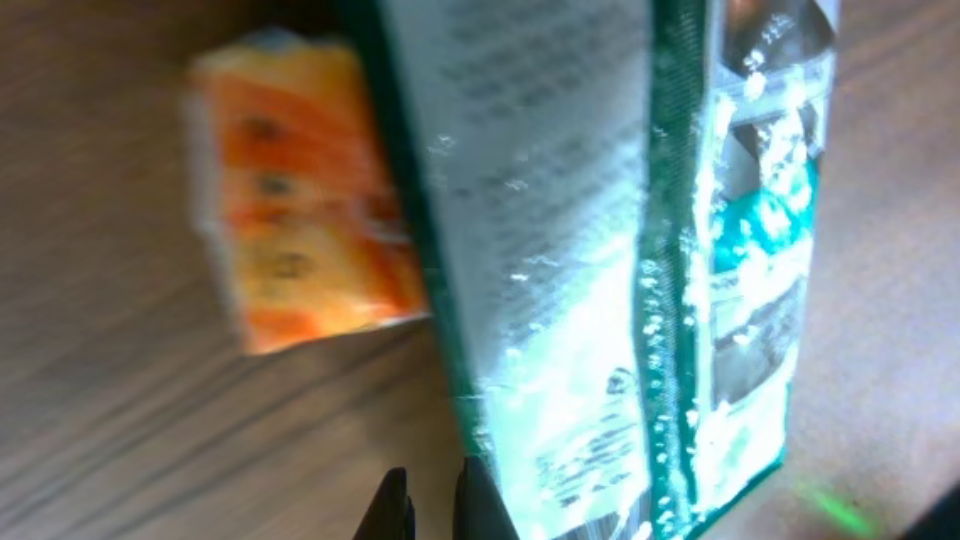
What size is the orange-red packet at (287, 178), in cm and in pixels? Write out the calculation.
Physical span: about 5.2 cm
Edges: (248, 41), (333, 335)
Span in the image = sqrt((333 - 248)^2 + (335 - 41)^2) = 306 px
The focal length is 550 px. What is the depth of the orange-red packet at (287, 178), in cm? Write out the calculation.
Depth = focal length * physical span / span in the image = 550 * 5.2 / 306 = 9.3 cm
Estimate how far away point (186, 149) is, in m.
0.106
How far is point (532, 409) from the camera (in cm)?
13.1
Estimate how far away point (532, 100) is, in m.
0.091
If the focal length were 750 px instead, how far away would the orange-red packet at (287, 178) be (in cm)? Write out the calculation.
Depth = focal length * physical span / span in the image = 750 * 5.2 / 306 = 12.7 cm
